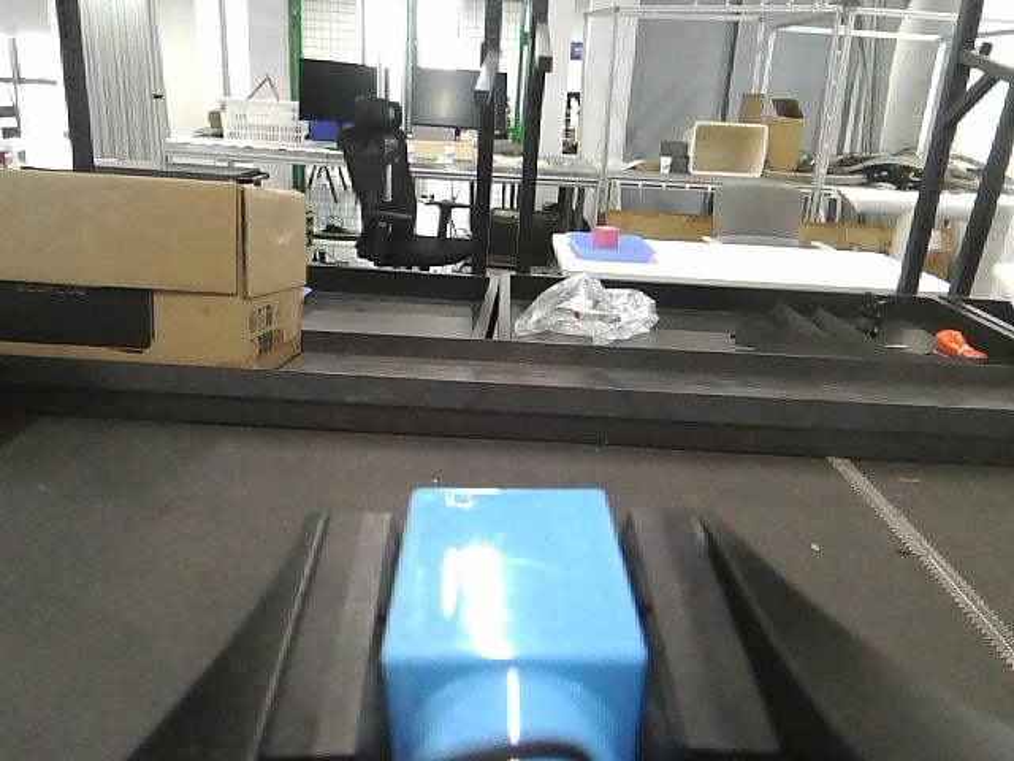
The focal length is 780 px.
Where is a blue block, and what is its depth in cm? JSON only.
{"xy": [515, 641], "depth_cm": 8.1}
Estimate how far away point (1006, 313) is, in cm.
180.3
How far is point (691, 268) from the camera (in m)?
2.053
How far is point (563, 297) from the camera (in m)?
1.659
